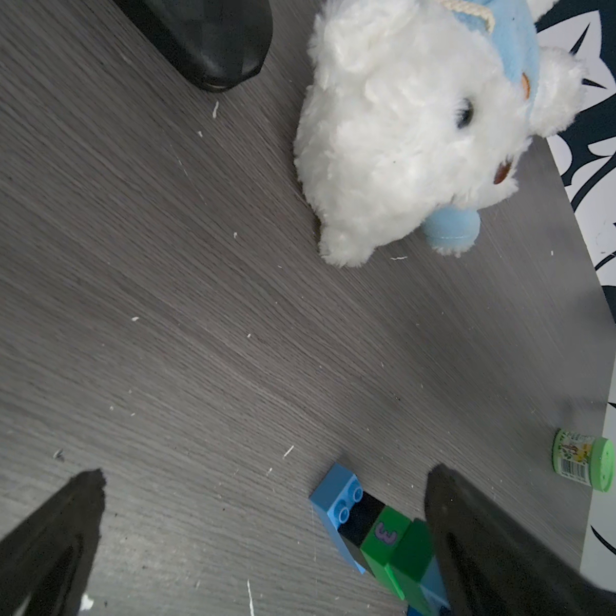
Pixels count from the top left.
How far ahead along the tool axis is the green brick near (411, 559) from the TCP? Something like 4.7 cm.
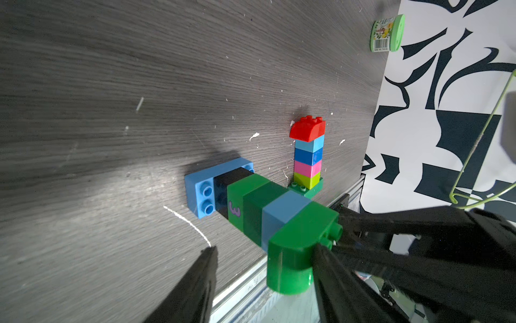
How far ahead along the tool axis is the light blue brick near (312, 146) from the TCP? Something like 16.8 cm.
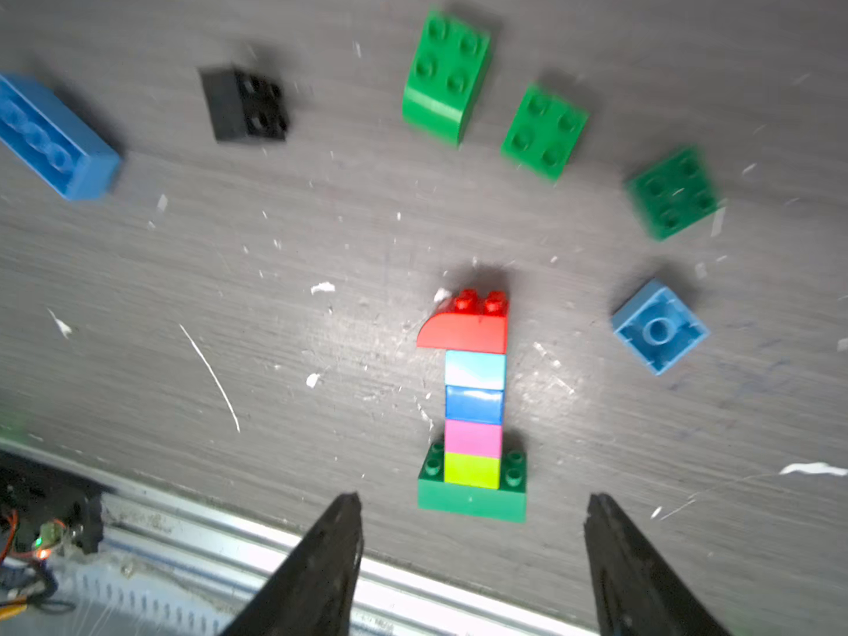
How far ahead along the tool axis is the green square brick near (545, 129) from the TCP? Something like 13.4 cm.
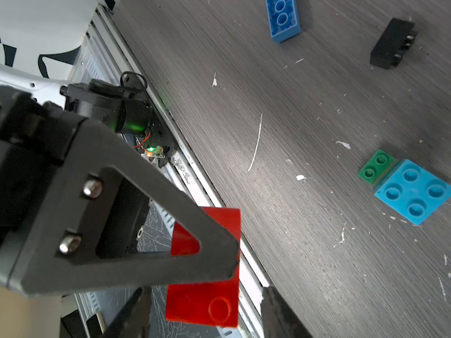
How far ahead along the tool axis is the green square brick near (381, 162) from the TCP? Something like 14.5 cm.
